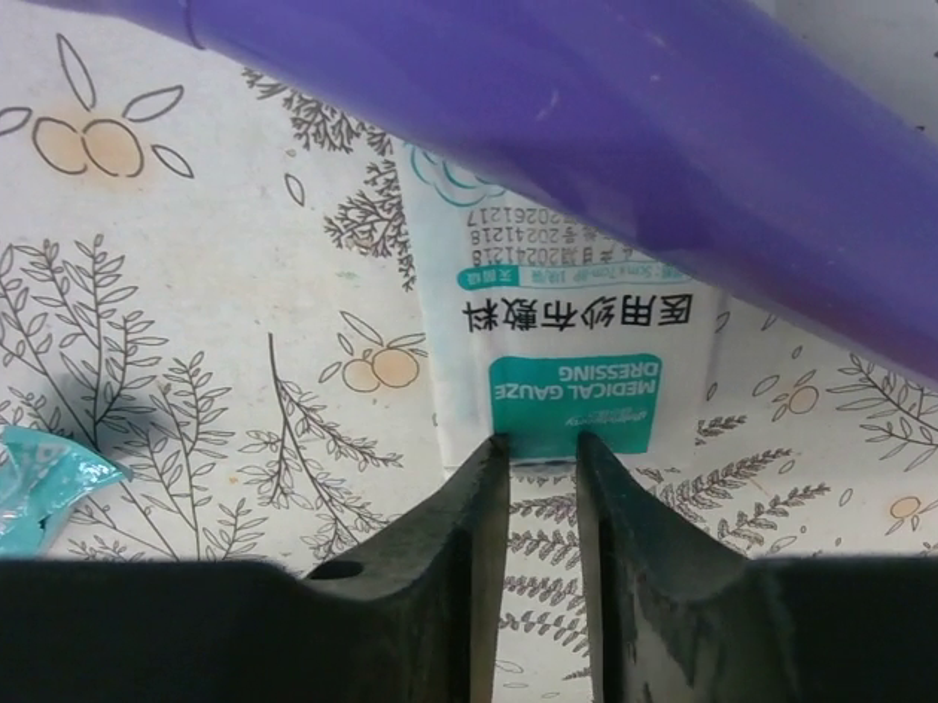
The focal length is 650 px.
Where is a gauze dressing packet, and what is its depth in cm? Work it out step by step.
Position in the image: (568, 323)
Edge pixels: (422, 306), (720, 303)
Apparent size = √((720 − 422)² + (306 − 303)²) = 298 px
True size ≈ 5.8 cm
Depth = focal length × true size / apparent size = 650 × 5.8 / 298 = 12.7 cm
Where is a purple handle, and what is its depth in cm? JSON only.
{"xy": [651, 112], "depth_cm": 7.3}
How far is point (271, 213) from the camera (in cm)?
11.2
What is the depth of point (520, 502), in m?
0.162
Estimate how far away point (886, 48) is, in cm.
10.0
